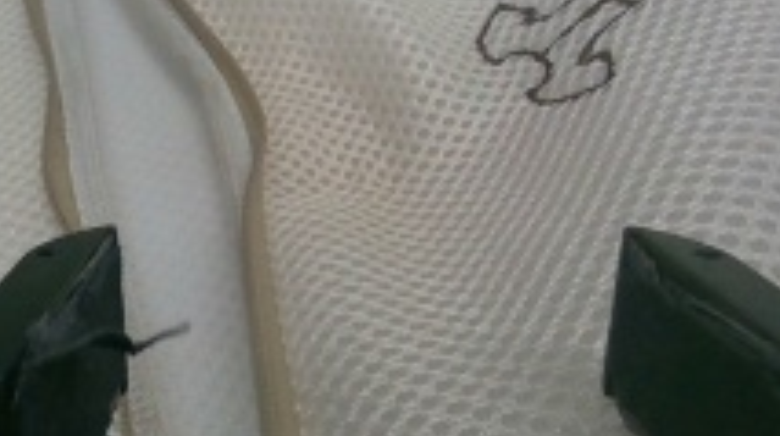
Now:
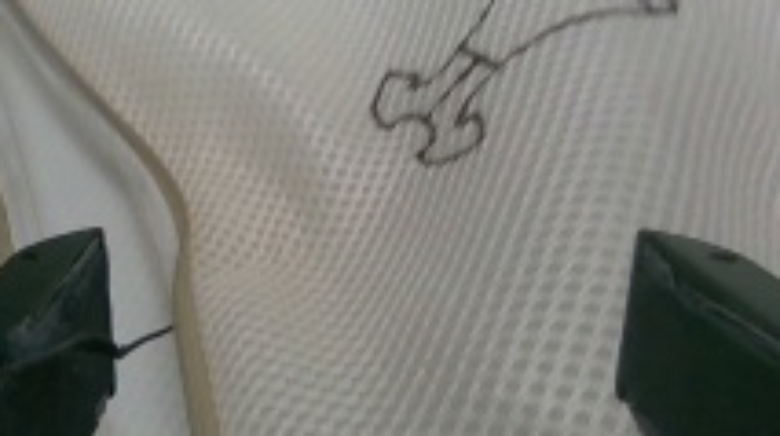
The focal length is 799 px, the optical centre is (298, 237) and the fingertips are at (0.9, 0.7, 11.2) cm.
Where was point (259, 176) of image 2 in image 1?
[346, 98]
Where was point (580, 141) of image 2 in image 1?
[735, 83]
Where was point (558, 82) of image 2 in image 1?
[710, 21]
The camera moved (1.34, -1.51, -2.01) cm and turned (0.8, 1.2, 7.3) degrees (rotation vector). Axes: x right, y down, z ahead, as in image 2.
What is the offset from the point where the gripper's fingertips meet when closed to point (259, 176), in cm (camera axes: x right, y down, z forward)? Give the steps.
Match in image 1: (346, 98)
Lens distortion: small
With the camera's turn undone = (346, 98) rotated by (-0.8, -1.2, -7.3) degrees = (312, 106)
Disparity in y = 106 - 176 = -70 px
Pixels from centre = 106 - 237 = -131 px
Depth = (focal length * move down - pixels from centre * move ahead) / disparity = (799 * (-1.51) - (-131) * (-2.01)) / (-70) = (-1206.49 - 263.31) / (-70) = -1469.8 / (-70) = 21.0 cm
Right of the camera = (x - centre x) * depth / focal length = (259 - 298) * 21.0 / 799 = -1.0 cm
Down from the camera = (y - centre y) * depth / focal length = (176 - 237) * 21.0 / 799 = -1.6 cm
Offset = (right, down, depth) - fingertips = (-1.0, -1.6, 21.0) - (0.9, 0.7, 11.2) = (-1.9, -2.3, 9.8) cm
Between the fingers? no
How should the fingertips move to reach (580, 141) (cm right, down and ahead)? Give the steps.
Match in image 1: (735, 83)
Lens distortion: small
With the camera's turn undone = (735, 83) rotated by (-0.8, -1.2, -7.3) degrees = (690, 44)
Disparity in x = 690 - 580 = 110 px
Pixels from centre = 690 - 298 = 392 px
Depth = (focal length * move right - pixels from centre * move ahead) / disparity = (799 * 1.34 - 392 * (-2.01)) / 110 = (1070.66 - (-787.92)) / 110 = 1858.58 / 110 = 16.9 cm
Right of the camera = (x - centre x) * depth / focal length = (580 - 298) * 16.9 / 799 = 6.0 cm
Down from the camera = (y - centre y) * depth / focal length = (141 - 237) * 16.9 / 799 = -2.0 cm
Offset = (right, down, depth) - fingertips = (6.0, -2.0, 16.9) - (0.9, 0.7, 11.2) = (5.1, -2.7, 5.7) cm
Between the fingers? no
